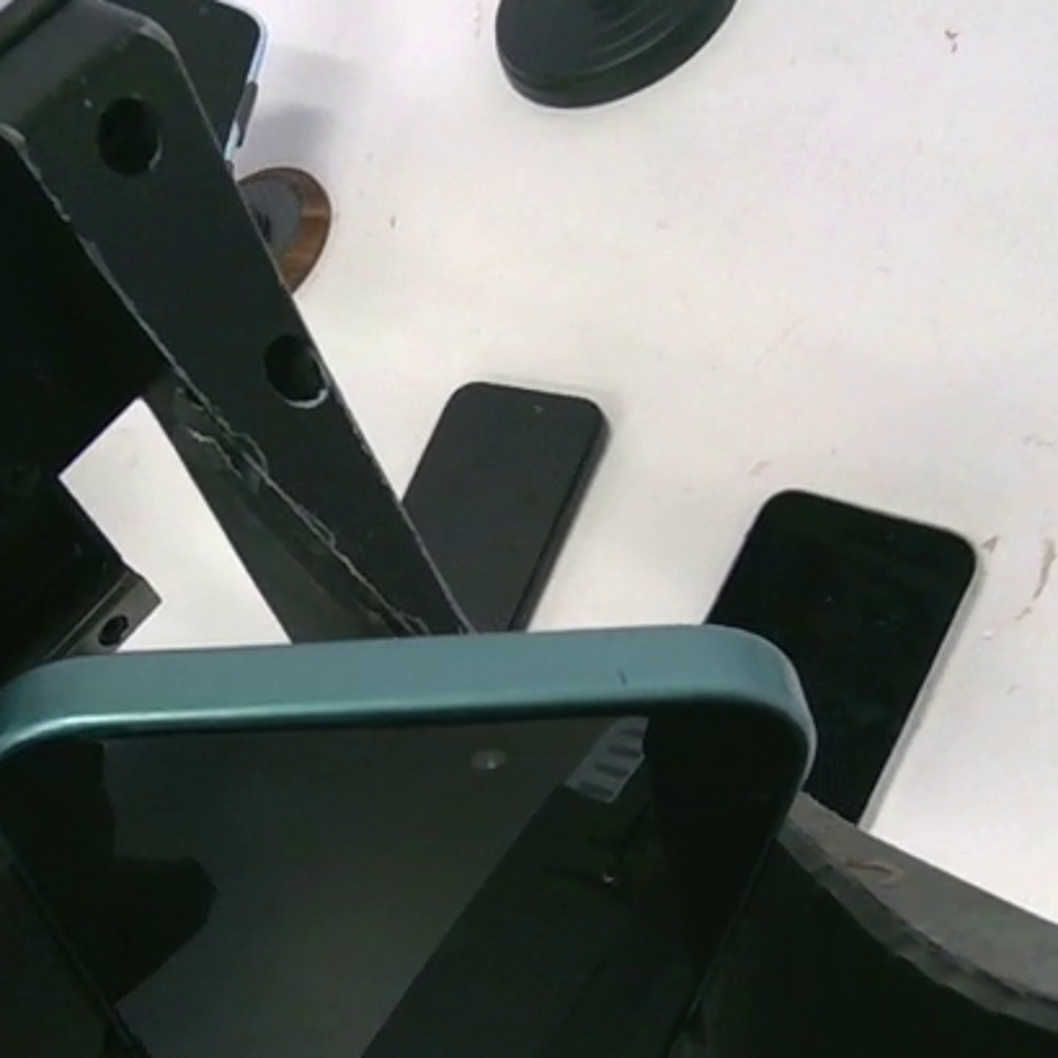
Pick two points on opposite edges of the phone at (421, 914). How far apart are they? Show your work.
Physical size ≈ 6.8 cm
Endpoints: (60, 934), (743, 897)
Apparent size = sqrt((743 - 60)^2 + (934 - 897)^2) = 684 px
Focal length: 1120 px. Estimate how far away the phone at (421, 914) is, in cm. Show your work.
Depth = focal length * physical size / apparent size = 1120 * 6.8 / 684 = 11.1 cm
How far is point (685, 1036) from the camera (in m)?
0.128
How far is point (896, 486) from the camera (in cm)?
35.6
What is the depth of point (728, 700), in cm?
9.0
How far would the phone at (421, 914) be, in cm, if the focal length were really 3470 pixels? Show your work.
Depth = focal length * physical size / apparent size = 3470 * 6.8 / 684 = 34.5 cm
